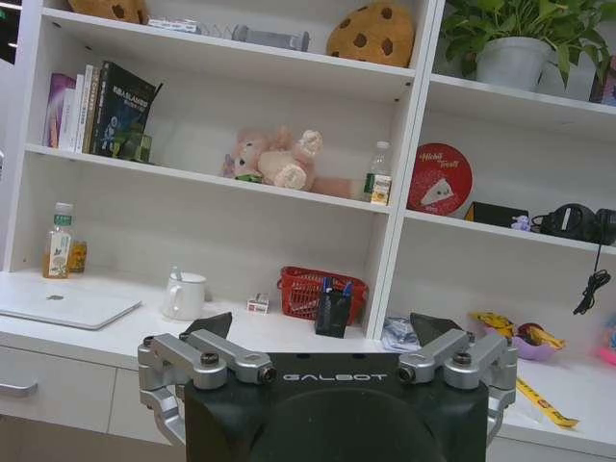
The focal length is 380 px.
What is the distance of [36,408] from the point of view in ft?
2.153

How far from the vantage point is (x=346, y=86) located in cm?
107.2

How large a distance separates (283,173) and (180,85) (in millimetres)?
507

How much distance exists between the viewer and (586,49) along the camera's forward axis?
92.4cm

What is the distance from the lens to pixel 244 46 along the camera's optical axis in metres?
0.935

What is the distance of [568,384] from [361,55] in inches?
39.00

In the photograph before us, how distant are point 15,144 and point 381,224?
1.184m

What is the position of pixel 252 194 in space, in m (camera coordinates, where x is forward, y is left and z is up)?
(1.197, 0.166, 0.123)

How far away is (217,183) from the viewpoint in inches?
37.71

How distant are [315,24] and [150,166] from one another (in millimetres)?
666

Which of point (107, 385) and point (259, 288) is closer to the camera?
point (107, 385)

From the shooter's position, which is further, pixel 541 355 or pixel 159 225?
pixel 159 225

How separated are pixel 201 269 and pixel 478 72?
0.996 m

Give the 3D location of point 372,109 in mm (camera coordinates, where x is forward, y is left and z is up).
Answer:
(1170, -211, 387)

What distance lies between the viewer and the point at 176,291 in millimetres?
848

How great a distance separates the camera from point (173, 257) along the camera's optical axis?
1.217 m

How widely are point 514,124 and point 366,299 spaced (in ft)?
2.309

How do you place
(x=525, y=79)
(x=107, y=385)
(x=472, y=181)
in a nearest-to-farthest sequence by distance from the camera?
(x=107, y=385)
(x=525, y=79)
(x=472, y=181)

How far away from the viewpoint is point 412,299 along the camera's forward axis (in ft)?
3.971

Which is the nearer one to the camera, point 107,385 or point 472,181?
point 107,385

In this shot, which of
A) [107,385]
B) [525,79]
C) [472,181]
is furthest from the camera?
[472,181]

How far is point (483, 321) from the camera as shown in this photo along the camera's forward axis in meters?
1.103

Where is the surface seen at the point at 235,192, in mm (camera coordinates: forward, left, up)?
(1193, 220, 128)
